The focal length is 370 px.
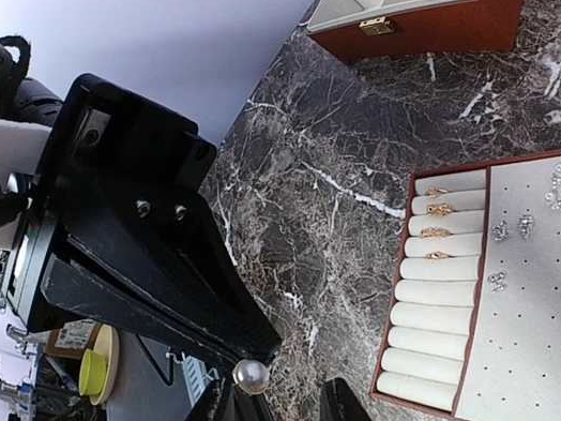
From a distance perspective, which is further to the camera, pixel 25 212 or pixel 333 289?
pixel 333 289

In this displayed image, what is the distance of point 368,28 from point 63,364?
3.821 m

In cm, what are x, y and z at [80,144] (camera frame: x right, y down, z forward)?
(-7.0, -2.3, 11.4)

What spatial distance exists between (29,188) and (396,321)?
212 mm

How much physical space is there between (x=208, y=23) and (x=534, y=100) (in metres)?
0.541

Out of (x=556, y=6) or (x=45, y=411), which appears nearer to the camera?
(x=556, y=6)

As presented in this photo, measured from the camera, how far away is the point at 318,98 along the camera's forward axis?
0.434 metres

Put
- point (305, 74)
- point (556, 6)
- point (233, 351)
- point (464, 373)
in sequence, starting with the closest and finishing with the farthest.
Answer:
point (233, 351)
point (464, 373)
point (556, 6)
point (305, 74)

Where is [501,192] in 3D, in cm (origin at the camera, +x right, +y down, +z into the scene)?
(13.0, -1.1, 18.8)

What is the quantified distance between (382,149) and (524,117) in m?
0.131

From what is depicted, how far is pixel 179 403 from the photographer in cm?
42.9

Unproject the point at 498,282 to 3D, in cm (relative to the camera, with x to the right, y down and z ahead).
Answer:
(11.7, 3.9, 17.1)

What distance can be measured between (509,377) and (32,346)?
13.600ft

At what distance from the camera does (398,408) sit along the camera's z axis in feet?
0.693

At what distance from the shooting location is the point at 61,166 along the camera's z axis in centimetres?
10.9

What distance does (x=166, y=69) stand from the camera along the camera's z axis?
59.3 centimetres

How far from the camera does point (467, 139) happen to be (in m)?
0.246

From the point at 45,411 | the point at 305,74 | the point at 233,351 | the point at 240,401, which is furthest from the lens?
the point at 45,411

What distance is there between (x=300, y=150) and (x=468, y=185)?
24.2cm

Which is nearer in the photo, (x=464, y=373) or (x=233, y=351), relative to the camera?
(x=233, y=351)

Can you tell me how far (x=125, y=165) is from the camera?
0.132 meters

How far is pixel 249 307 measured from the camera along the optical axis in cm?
11.8

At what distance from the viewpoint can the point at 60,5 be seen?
47.2 centimetres
